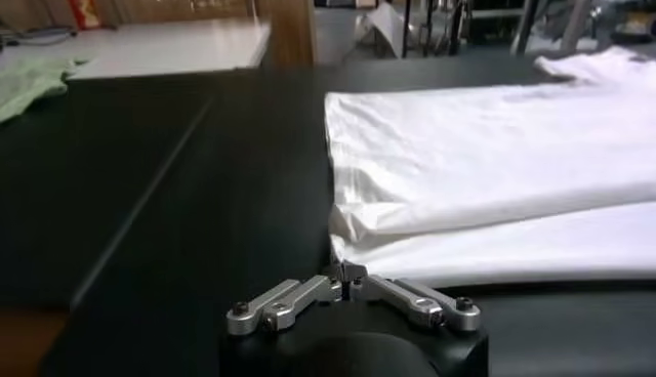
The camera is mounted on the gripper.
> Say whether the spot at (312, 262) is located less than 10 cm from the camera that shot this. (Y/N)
N
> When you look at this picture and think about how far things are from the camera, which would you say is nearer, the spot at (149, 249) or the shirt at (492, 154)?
the spot at (149, 249)
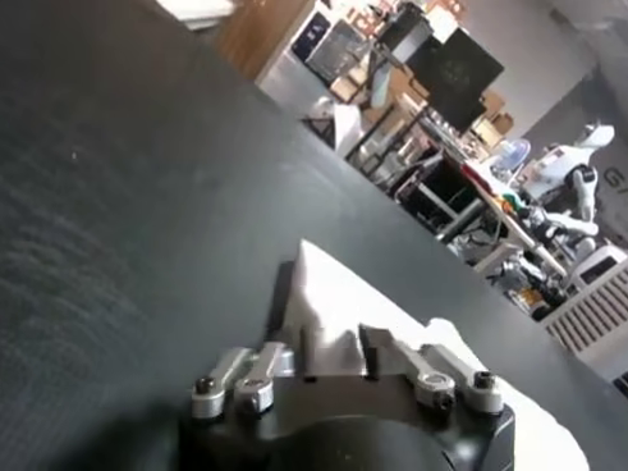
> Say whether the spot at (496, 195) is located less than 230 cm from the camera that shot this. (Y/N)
Y
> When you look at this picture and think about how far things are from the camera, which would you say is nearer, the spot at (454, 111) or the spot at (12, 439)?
the spot at (12, 439)
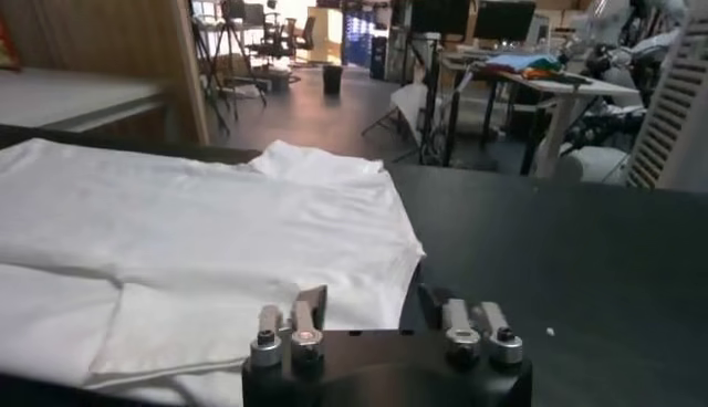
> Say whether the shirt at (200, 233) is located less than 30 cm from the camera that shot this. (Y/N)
N
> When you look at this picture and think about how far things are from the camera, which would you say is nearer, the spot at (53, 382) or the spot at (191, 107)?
the spot at (53, 382)
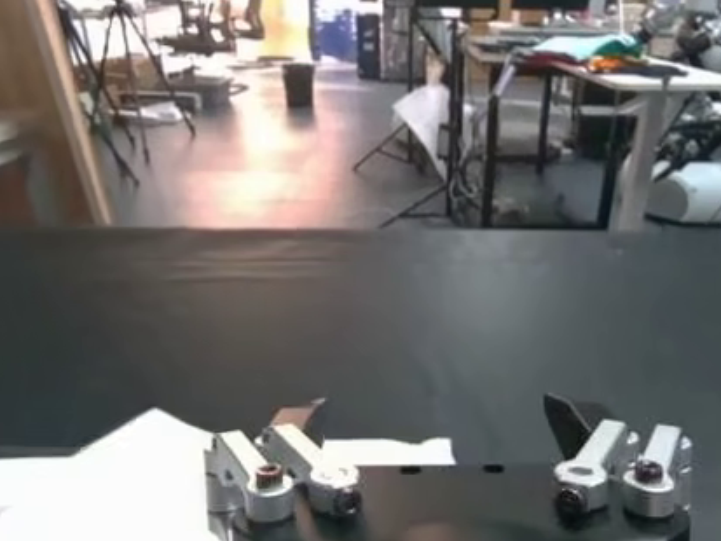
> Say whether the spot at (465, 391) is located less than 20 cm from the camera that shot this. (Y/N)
N
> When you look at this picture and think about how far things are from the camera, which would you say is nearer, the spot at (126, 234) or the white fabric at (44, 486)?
the white fabric at (44, 486)
